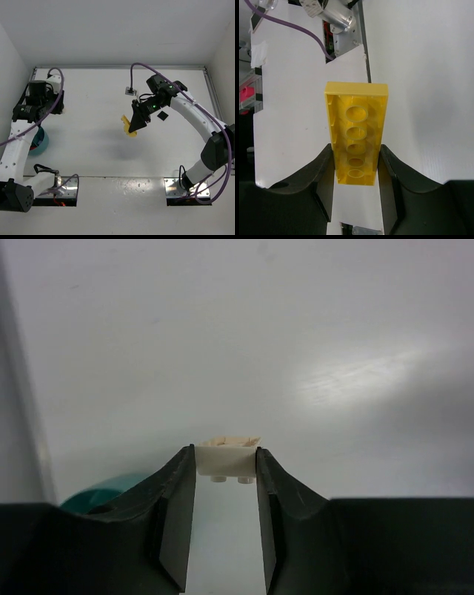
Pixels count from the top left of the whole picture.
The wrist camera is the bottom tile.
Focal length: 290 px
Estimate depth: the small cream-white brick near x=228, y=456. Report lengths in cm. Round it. 14 cm
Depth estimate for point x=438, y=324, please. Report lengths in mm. 354 mm
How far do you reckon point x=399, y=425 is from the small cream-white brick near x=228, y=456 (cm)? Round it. 30 cm
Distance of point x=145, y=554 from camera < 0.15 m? yes
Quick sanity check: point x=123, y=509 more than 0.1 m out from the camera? no
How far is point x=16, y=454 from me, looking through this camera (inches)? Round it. 17 in
